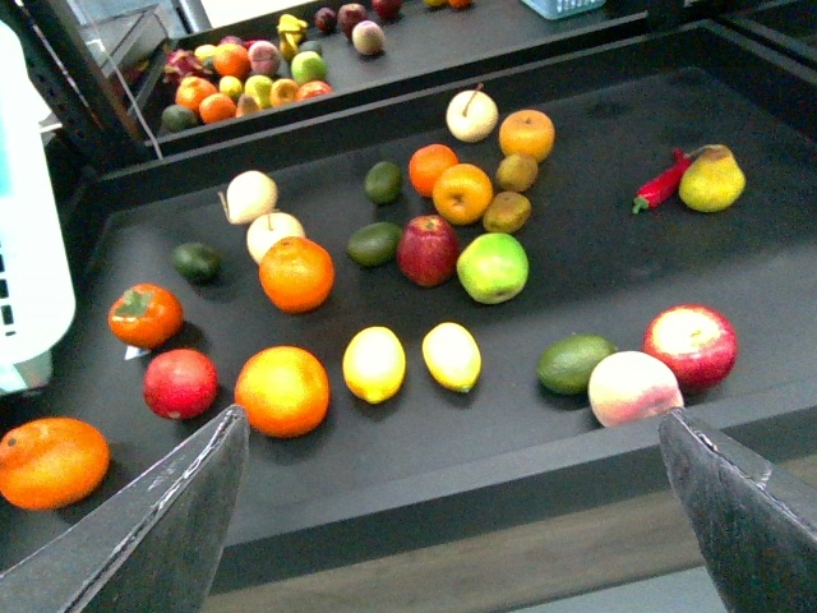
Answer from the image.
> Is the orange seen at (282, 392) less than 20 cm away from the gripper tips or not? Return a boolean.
False
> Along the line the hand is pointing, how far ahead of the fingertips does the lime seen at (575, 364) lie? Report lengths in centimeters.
Close to 33.3 cm.
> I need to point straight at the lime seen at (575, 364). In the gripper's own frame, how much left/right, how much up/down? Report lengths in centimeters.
Go 15.5 cm right and 22.6 cm down.
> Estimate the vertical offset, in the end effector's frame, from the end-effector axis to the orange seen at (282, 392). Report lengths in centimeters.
It's 25.6 cm down in the gripper's frame.
